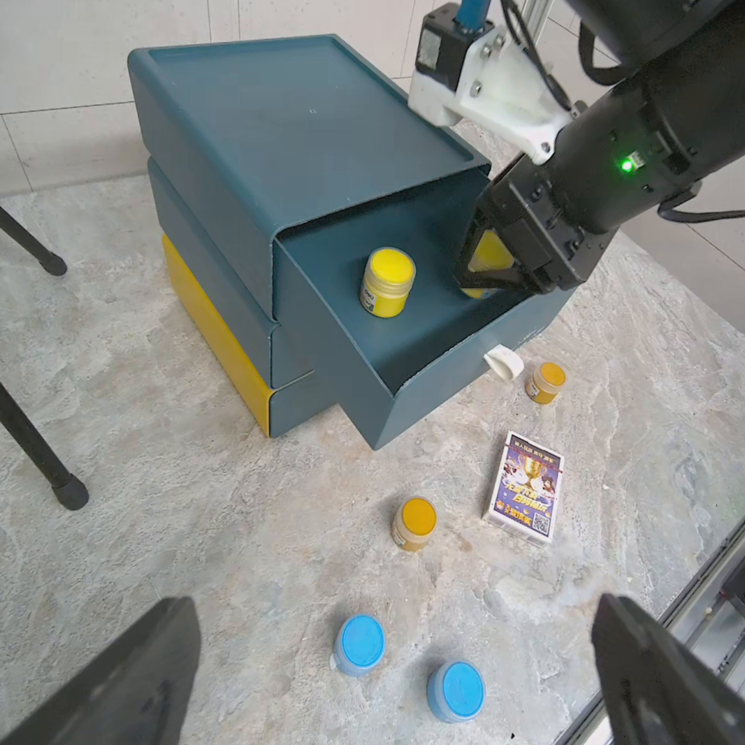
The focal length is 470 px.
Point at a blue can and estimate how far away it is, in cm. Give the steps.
Pixel: (456, 694)
Opposite edges: (427, 696), (483, 688)
Span in the image = √((483 - 427)² + (696 - 688)²) = 57 px
Physical span ≈ 3.9 cm
Depth = focal length × physical span / span in the image = 470 × 3.9 / 57 = 32.2 cm
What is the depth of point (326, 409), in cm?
44.6
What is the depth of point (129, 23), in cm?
48.7
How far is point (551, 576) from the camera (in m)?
0.403
